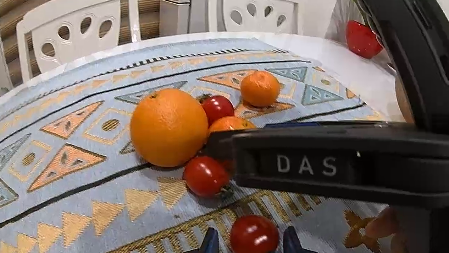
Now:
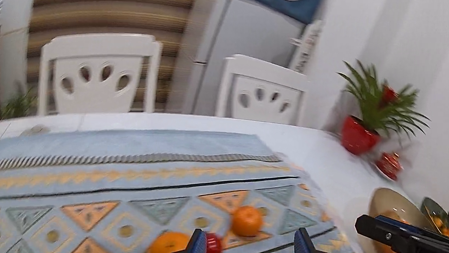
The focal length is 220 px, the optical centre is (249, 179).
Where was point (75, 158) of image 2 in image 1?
[57, 88]
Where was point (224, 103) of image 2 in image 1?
[216, 22]
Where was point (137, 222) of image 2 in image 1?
[123, 113]
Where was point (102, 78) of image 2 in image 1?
[83, 31]
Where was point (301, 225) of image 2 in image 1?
[325, 98]
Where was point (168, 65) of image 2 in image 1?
[153, 20]
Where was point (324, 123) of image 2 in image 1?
[326, 31]
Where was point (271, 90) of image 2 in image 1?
[264, 4]
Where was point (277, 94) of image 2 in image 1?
[270, 8]
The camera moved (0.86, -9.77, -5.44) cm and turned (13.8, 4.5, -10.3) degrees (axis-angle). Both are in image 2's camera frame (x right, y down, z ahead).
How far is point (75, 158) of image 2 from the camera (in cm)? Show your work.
In image 1: (57, 88)
Lens distortion: too large to triangulate
Depth by eye ≈ 27.2 cm
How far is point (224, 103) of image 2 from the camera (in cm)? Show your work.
In image 1: (216, 22)
Lens distortion: too large to triangulate
Depth by eye ≈ 65.5 cm
